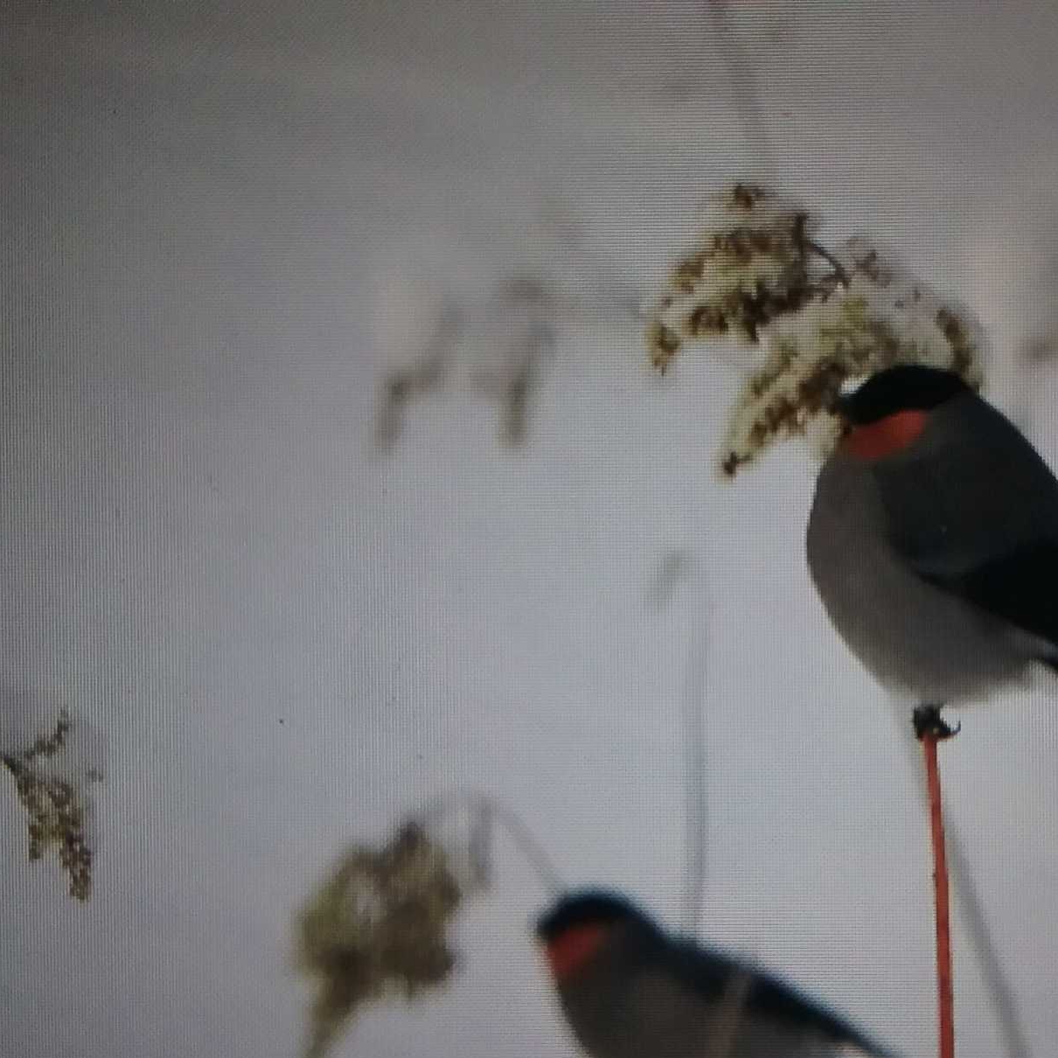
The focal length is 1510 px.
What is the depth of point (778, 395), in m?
0.417
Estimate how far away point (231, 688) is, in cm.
42.9
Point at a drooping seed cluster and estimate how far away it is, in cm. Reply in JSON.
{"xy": [798, 319], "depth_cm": 41.7}
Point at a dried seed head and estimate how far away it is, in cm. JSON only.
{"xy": [376, 934], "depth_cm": 42.5}
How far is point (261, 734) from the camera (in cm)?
42.8
